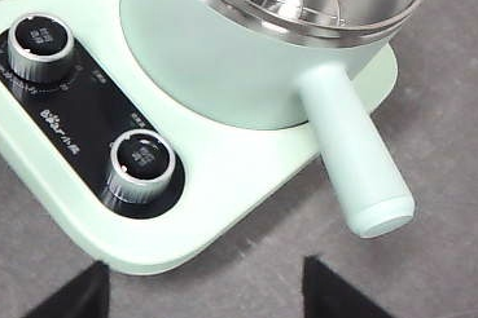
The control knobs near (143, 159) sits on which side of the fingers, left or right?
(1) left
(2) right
1
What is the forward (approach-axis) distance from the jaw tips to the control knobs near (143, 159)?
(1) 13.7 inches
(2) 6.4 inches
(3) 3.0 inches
2
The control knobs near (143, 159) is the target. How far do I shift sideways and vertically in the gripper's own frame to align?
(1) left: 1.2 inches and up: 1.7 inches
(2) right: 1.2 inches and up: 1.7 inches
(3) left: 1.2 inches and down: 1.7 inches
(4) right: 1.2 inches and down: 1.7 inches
3
